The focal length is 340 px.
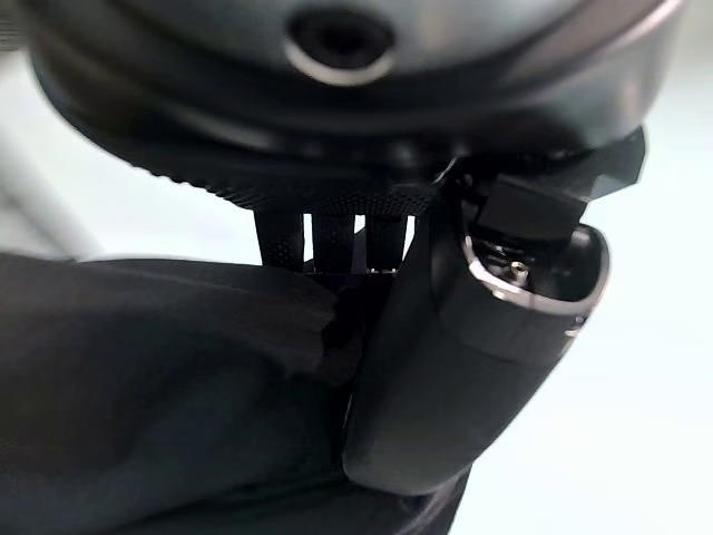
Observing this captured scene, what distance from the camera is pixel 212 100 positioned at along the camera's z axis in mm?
61

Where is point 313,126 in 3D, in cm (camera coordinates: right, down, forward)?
(-1.1, -2.9, 6.2)

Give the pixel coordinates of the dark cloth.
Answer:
[156,389]

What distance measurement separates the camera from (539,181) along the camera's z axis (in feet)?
0.203

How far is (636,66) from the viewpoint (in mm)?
56

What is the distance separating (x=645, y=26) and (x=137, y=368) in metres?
0.149

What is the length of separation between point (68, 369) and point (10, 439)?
2.2cm

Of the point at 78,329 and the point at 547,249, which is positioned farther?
the point at 78,329

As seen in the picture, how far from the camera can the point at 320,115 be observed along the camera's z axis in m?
0.061

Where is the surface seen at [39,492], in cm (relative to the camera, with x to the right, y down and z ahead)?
(-9.2, 5.8, 9.1)

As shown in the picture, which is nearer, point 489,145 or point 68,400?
point 489,145

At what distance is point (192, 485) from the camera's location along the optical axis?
104 millimetres

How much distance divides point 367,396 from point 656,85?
0.093 metres

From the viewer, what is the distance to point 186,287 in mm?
123

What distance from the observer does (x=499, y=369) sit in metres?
0.071

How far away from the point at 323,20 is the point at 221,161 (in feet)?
0.110

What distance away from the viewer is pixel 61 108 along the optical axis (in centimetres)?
6.5
